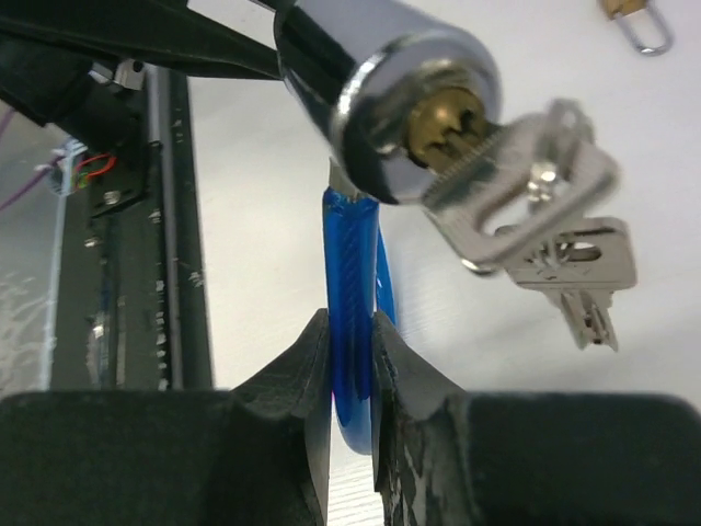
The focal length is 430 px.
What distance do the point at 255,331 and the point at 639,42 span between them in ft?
1.16

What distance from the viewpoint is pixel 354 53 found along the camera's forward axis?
2.82 inches

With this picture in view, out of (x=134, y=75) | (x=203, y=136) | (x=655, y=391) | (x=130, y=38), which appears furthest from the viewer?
(x=203, y=136)

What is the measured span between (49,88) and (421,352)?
37.9 cm

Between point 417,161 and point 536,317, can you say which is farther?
point 536,317

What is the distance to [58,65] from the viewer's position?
36.3cm

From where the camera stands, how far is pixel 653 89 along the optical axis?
0.964ft

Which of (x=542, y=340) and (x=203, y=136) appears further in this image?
(x=203, y=136)

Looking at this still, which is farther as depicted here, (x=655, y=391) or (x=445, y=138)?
(x=655, y=391)

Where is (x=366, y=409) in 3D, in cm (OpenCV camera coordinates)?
(0.4, 4.4, 13.3)

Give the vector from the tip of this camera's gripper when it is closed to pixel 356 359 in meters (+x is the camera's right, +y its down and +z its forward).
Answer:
(0.001, 0.008, -0.026)

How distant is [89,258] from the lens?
413 millimetres

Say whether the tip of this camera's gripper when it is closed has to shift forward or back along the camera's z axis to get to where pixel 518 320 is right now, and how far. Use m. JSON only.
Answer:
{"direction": "forward", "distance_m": 0.117}

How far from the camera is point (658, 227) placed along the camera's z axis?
25.9 cm

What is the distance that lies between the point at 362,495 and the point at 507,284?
159 mm

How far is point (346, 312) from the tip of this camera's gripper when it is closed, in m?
0.04

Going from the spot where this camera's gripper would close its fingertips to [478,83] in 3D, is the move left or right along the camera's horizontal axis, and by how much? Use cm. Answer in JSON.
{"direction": "right", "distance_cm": 2.2}

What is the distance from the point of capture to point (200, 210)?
394 millimetres

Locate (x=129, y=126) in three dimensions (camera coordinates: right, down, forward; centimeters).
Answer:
(-23.8, -15.0, 45.0)

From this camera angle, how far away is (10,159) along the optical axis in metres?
0.53

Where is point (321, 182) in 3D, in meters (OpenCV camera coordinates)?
(-0.027, -0.071, 0.359)

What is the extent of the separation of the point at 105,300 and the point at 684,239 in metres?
0.45

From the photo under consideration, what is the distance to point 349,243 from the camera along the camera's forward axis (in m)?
0.10

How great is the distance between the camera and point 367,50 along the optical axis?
6.9 cm

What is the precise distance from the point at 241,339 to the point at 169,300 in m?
0.09

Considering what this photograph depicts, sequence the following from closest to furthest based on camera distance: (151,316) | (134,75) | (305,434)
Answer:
(305,434) < (134,75) < (151,316)

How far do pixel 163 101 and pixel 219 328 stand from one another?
0.976 ft
